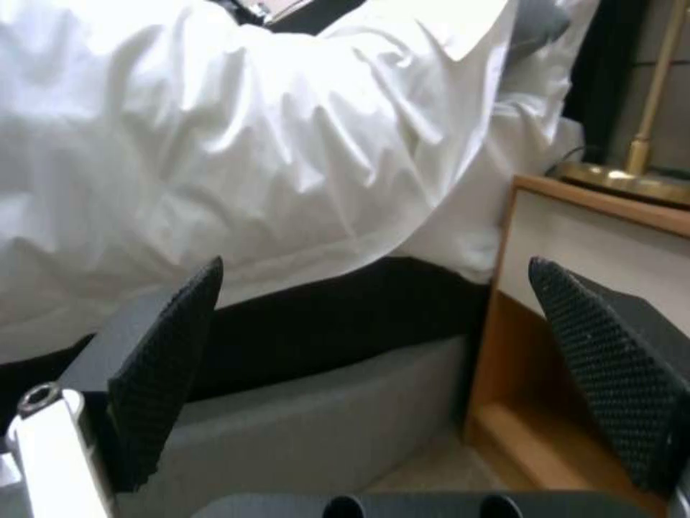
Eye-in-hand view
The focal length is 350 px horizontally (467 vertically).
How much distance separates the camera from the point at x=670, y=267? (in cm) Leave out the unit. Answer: 46.3
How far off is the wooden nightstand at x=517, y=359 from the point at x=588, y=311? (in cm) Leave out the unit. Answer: 77.6
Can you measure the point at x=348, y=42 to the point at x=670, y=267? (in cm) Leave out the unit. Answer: 48.5
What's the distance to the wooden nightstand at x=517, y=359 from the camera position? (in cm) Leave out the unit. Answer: 78.7
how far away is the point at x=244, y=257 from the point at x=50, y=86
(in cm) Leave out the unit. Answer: 20.3
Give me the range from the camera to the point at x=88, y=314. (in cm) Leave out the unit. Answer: 34.9
